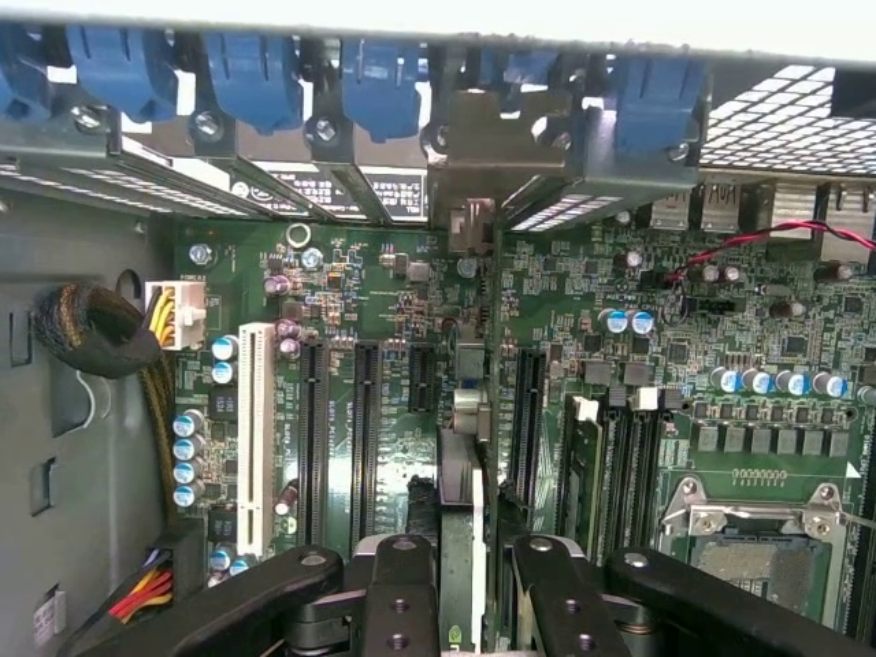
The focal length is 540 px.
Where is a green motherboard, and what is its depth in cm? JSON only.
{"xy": [383, 289], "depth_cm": 20.4}
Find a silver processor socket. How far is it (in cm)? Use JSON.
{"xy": [748, 529], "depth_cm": 21.3}
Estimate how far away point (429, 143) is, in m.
0.094
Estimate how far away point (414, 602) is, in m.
0.083
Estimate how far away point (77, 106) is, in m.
0.090
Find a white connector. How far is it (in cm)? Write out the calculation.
Pixel: (252, 424)
Opposite edges: (254, 554), (257, 322)
Size in the image = sqrt((257 - 254)^2 + (554 - 322)^2) = 232 px
Actual size ≈ 8.7 cm
Distance = focal length * actual size / size in the image = 540 * 8.7 / 232 = 20.2 cm
